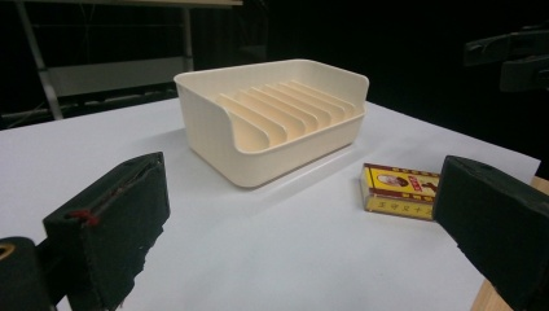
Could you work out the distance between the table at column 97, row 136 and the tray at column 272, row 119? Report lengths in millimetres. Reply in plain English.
~244 mm
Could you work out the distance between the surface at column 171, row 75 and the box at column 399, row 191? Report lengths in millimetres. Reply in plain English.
~1812 mm
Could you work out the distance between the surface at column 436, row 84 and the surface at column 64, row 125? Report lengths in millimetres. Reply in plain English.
~1047 mm
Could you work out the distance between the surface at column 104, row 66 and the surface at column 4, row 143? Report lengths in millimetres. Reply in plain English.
~1445 mm
